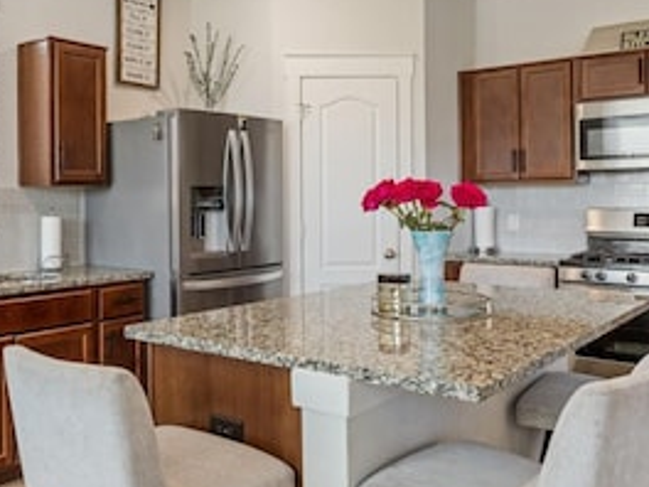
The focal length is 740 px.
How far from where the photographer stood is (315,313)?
2.38m

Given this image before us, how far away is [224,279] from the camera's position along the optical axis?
13.0 feet

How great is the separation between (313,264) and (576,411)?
129 inches

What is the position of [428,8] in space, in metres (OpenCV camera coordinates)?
(0.63, -1.49, 4.72)

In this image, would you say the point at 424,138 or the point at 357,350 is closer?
the point at 357,350

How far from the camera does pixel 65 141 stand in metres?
3.68

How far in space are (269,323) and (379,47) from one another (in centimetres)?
291

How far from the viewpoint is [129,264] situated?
12.8 feet

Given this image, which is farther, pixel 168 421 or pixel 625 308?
pixel 625 308

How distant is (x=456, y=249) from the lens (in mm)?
5221

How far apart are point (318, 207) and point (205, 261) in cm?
101

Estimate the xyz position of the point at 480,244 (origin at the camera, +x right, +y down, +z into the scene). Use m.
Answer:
(1.03, 0.00, 5.26)

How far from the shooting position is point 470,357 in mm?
1758

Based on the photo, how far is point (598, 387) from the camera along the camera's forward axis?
4.63ft

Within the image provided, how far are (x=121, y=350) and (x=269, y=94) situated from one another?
1.86 metres

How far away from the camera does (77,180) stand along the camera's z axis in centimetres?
377

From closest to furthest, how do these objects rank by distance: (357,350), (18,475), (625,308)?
(357,350) < (625,308) < (18,475)

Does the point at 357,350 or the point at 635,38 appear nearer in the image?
the point at 357,350

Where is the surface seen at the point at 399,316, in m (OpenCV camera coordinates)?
(0.22, 0.22, 2.34)

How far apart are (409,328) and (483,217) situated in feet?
10.6

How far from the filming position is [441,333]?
2.08m

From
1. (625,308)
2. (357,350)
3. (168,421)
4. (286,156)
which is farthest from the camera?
(286,156)

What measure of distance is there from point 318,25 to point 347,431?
3400mm
